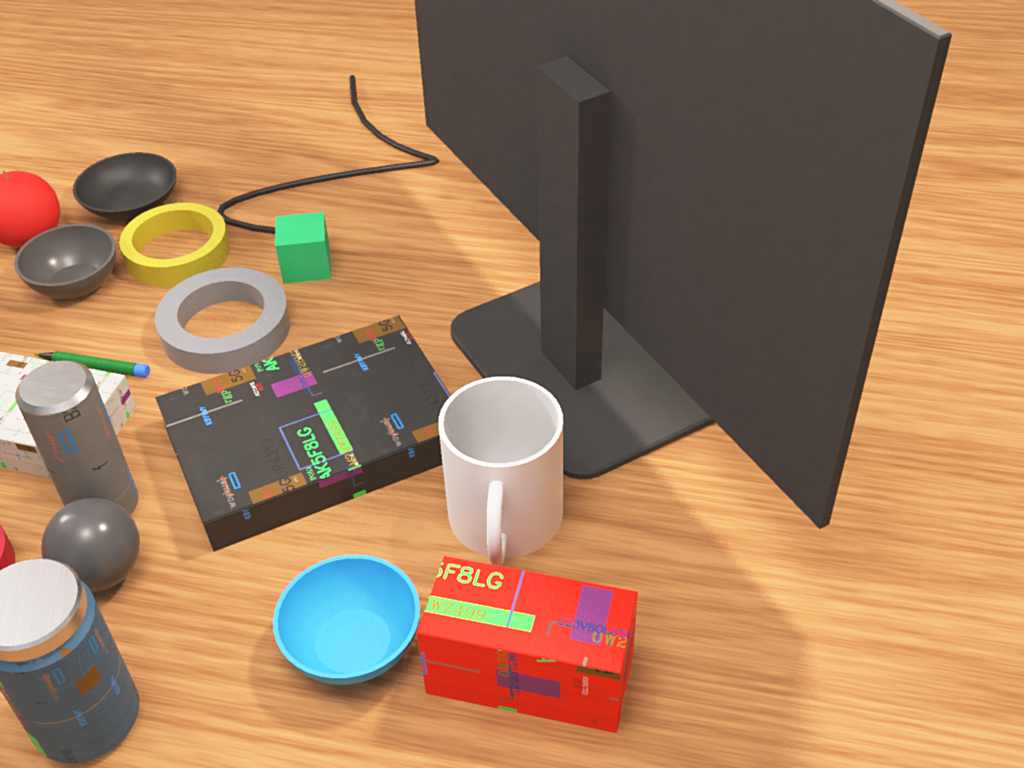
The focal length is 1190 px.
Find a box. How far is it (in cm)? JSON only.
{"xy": [528, 643], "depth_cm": 73.5}
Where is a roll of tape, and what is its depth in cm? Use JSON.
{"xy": [228, 347], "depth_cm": 100.8}
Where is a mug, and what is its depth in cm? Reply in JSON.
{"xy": [503, 489], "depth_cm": 81.1}
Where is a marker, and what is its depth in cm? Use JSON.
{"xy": [100, 363], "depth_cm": 101.8}
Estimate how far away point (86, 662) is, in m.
0.709
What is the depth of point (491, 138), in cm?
100.4
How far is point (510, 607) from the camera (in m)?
0.754
